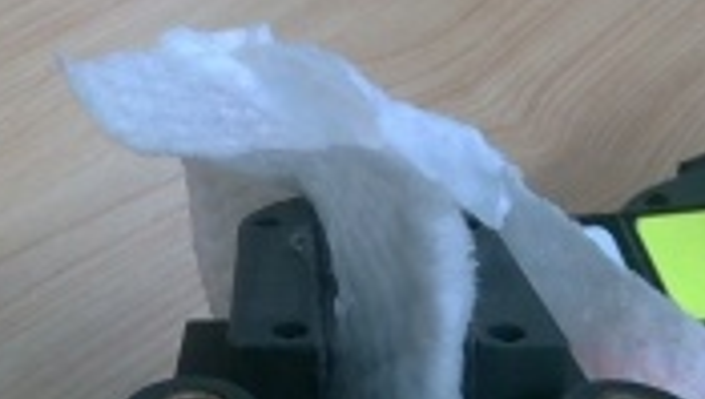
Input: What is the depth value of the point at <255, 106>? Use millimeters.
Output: 93 millimeters
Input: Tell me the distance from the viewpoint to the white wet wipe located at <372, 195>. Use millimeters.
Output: 89 millimeters
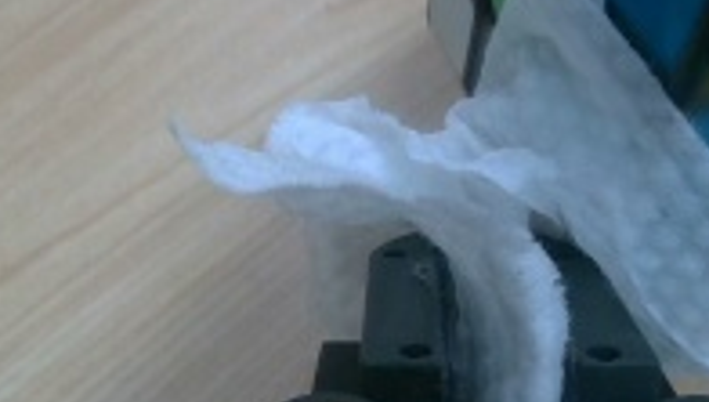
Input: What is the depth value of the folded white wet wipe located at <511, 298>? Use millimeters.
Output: 81 millimeters
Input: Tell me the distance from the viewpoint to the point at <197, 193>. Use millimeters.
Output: 168 millimeters
